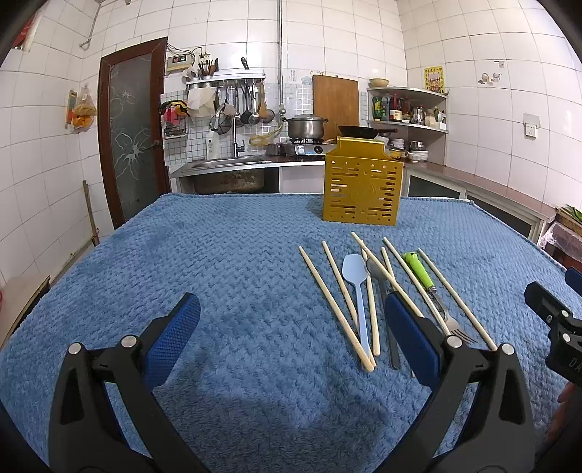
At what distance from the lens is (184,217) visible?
0.473 metres

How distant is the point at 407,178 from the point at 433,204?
0.984m

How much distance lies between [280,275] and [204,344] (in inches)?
5.28

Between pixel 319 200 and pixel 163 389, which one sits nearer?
pixel 163 389

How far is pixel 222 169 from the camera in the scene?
1131 mm

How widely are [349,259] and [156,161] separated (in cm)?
176.9

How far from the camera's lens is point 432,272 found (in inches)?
10.95

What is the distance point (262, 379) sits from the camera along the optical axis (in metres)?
0.153

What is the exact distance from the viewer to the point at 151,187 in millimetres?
1593

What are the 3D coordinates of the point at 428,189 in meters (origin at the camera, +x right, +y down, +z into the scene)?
(0.903, -0.278, 1.257)

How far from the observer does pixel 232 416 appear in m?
0.119

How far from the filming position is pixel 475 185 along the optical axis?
89.3cm

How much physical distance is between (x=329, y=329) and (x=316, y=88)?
1.887 meters

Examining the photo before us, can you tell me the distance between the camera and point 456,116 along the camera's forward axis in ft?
4.330

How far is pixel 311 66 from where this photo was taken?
1.502m

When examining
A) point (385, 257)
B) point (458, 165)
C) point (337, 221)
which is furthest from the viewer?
point (458, 165)

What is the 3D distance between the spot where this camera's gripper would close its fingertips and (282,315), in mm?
105

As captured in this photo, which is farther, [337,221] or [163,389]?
[337,221]

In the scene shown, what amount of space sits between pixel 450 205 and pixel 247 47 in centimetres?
177.8

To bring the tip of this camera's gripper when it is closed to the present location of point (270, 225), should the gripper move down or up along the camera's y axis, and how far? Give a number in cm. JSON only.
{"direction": "up", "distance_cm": 4.9}

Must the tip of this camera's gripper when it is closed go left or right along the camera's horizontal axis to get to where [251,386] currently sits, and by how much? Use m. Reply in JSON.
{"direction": "left", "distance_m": 0.031}

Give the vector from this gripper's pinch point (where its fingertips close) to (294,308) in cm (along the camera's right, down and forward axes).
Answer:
(0.5, 4.7, 9.9)

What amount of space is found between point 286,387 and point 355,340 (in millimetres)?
73

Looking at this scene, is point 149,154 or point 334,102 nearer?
point 149,154

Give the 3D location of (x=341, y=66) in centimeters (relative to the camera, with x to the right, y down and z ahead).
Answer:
(44.3, -145.7, 155.3)

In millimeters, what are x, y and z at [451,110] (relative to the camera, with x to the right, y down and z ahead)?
(1387, -1045, 1348)

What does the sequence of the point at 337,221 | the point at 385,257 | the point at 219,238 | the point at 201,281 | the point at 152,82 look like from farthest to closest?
1. the point at 152,82
2. the point at 337,221
3. the point at 219,238
4. the point at 385,257
5. the point at 201,281
